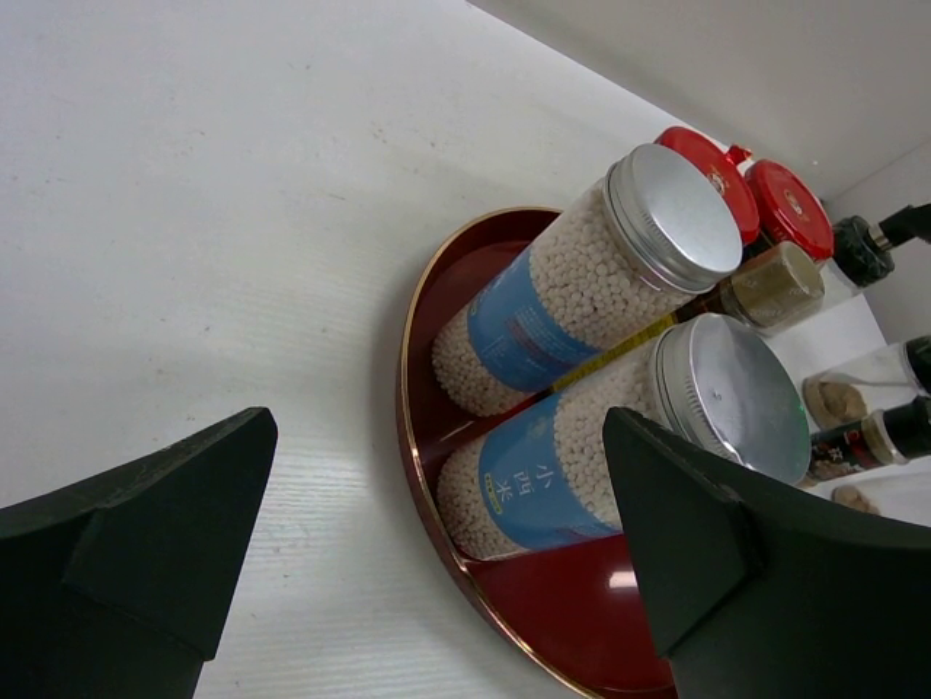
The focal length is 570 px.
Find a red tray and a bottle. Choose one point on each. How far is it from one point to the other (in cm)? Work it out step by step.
Red tray: pixel (568, 605), depth ≈ 28.5 cm
Bottle: pixel (893, 436), depth ≈ 38.9 cm
Difference across the image ≈ 25.8 cm
Depth difference = 38.9 − 28.5 = 10.4 cm
Total distance = √(difference across the image² + depth difference²) = √(25.8² + 10.4²) = 27.8 cm
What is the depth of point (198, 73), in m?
0.310
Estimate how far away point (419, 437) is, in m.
0.280
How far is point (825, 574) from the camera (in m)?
0.060
